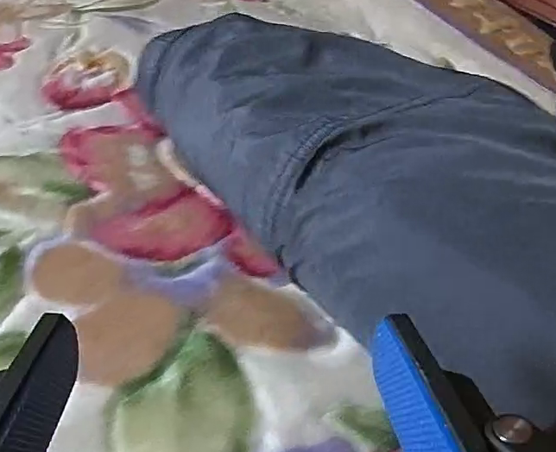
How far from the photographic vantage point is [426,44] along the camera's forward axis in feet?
2.15

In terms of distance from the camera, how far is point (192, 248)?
12.01 inches

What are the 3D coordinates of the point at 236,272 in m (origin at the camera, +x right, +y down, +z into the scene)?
(-0.023, 0.026, 0.295)

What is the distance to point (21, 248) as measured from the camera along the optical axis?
283 millimetres

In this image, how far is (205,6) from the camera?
2.181ft

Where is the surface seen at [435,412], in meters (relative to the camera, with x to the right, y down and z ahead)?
(0.027, 0.032, 0.085)

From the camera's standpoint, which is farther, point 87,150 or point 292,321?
point 87,150

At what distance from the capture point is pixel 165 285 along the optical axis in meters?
0.28

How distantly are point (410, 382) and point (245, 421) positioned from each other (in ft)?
0.46

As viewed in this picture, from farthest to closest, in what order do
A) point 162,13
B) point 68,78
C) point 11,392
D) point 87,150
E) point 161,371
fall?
point 162,13 > point 68,78 > point 87,150 > point 161,371 > point 11,392

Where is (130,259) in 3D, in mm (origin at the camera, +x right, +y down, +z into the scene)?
(-82, 19, 292)

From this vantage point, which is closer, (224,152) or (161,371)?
(161,371)

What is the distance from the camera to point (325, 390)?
242 mm

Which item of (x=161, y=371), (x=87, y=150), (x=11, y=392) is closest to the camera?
(x=11, y=392)

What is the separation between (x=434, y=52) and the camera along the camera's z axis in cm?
64.5

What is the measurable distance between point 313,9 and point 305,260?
547 millimetres

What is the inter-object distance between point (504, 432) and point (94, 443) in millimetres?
175

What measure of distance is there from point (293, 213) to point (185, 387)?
0.338 ft

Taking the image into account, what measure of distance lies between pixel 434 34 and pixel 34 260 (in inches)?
23.22

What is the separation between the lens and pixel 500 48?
0.66 metres

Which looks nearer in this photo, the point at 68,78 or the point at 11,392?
the point at 11,392

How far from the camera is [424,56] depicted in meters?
0.64

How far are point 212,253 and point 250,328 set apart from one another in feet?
0.19
